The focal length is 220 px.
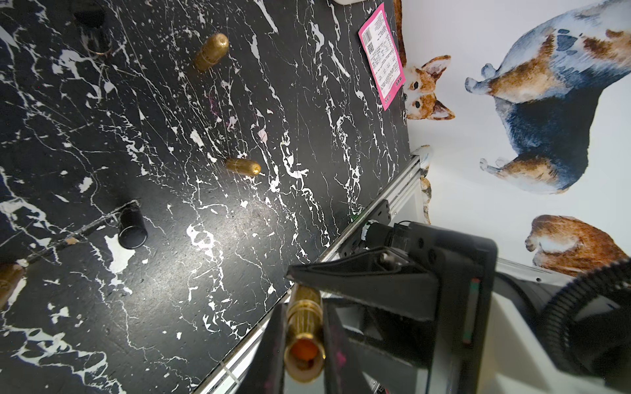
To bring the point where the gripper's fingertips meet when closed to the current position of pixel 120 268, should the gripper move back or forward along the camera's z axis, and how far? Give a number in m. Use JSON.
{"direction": "forward", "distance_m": 0.145}

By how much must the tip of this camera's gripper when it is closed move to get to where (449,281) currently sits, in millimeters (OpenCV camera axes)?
(67, -11, 9)

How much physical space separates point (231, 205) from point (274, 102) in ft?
0.51

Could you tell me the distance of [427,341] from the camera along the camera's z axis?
0.11 meters

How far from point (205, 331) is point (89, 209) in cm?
20.7

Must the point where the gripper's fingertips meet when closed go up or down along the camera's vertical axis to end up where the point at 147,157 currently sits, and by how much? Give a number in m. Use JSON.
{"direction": "up", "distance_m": 0.087}

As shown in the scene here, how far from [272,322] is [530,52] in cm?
61.9

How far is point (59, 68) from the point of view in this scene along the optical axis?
19.2cm

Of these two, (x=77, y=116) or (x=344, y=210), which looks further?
(x=344, y=210)

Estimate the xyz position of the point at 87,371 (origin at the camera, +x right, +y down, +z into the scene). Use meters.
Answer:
(-0.235, 0.180, 0.235)

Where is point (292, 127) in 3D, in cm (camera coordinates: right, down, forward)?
(-2.6, -9.9, 36.0)

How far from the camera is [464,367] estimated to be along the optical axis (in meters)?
0.10

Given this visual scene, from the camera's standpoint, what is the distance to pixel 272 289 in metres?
0.38

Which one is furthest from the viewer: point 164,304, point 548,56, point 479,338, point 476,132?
point 476,132

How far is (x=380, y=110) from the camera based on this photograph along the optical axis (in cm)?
51.0

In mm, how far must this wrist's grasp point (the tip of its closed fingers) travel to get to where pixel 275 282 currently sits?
308

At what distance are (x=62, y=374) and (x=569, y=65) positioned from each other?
2.713 ft

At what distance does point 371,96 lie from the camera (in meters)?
0.48

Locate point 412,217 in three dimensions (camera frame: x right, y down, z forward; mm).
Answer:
(330, 73, 695)

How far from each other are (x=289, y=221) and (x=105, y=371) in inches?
10.79

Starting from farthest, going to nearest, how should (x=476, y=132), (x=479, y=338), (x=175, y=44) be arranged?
(x=476, y=132) > (x=175, y=44) > (x=479, y=338)

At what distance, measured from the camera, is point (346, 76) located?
42.2 centimetres

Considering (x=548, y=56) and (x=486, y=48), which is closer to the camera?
(x=548, y=56)

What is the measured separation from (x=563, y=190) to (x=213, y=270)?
71.2 centimetres

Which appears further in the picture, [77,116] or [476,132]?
[476,132]

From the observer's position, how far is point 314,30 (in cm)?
35.9

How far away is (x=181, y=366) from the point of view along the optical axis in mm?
299
